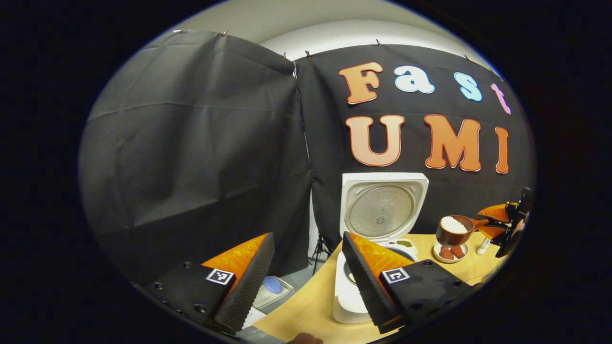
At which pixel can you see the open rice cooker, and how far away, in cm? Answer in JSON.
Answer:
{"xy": [382, 210], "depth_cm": 36.5}

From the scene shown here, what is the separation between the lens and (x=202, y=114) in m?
0.421

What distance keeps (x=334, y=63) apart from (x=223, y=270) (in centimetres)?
120.1

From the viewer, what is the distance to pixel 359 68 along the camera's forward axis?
689 millimetres

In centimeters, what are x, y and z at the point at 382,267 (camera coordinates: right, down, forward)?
(5.1, 7.0, 7.3)

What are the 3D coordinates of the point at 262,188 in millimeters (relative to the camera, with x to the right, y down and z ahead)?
(-195, 78, 677)

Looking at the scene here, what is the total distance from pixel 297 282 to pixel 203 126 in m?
1.478

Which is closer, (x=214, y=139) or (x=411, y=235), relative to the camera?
(x=214, y=139)

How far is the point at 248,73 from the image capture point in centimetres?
59.1

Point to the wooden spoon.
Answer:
(453, 230)

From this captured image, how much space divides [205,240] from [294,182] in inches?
23.77

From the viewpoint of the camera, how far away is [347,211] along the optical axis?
0.386m

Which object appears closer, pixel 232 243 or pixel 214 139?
pixel 214 139

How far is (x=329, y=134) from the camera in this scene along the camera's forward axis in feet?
3.048

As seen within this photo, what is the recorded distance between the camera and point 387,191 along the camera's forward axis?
34.0cm

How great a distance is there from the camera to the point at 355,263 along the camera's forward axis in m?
0.096

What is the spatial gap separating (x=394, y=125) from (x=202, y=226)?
0.976 meters

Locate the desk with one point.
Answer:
(306, 306)

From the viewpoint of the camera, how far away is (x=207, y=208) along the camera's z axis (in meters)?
0.438

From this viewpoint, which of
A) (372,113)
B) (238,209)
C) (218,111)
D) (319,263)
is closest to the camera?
(218,111)
